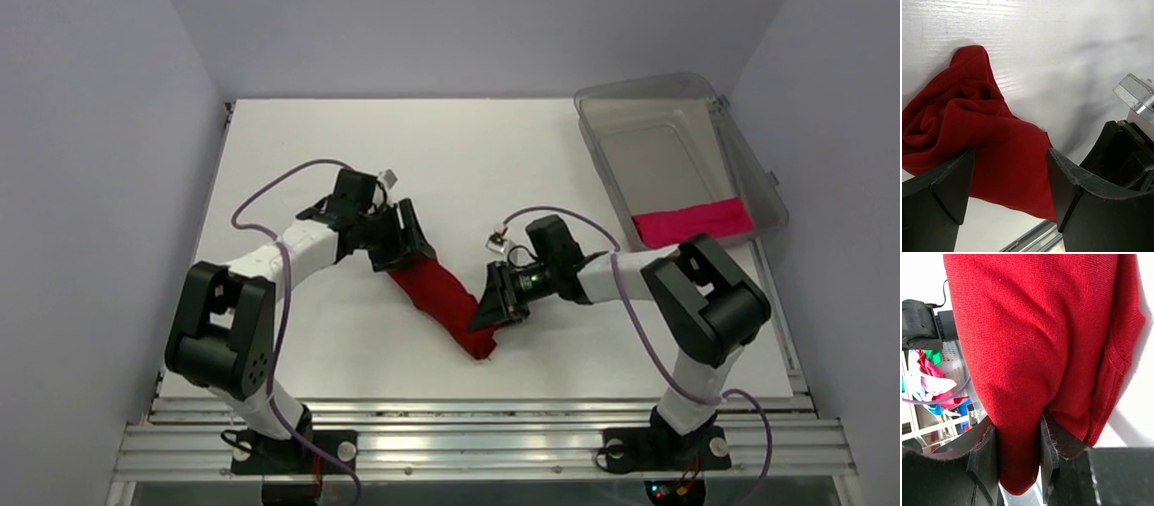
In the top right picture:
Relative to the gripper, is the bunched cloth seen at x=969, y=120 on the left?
Yes.
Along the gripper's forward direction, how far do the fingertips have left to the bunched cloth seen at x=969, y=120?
0.011 meters or so.
